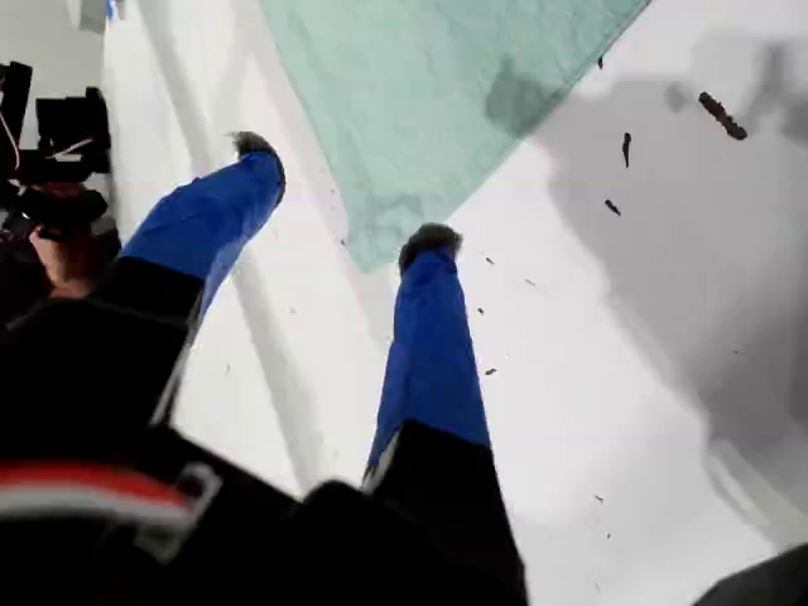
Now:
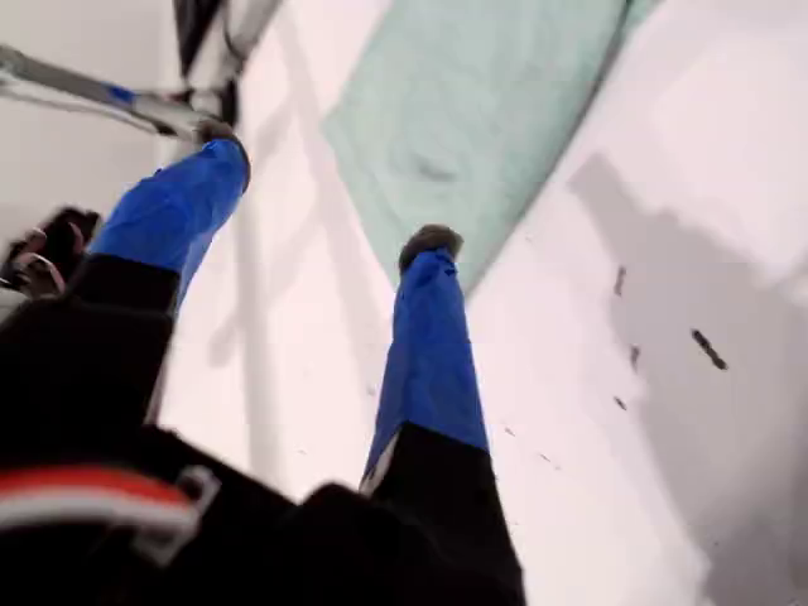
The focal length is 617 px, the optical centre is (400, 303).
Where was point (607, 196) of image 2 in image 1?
out of view
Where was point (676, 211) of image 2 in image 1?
out of view
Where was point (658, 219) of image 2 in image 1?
out of view
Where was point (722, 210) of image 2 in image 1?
out of view
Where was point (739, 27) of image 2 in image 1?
out of view
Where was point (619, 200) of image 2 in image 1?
out of view
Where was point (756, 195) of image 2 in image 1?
out of view
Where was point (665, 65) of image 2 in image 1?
out of view
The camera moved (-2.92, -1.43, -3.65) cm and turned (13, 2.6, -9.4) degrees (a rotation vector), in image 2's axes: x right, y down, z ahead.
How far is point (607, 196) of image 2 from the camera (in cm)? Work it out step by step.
In image 1: out of view, so can't triangulate
Depth ~ 23.0 cm
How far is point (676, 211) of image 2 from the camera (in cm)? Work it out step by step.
In image 1: out of view, so can't triangulate
Depth ~ 20.9 cm
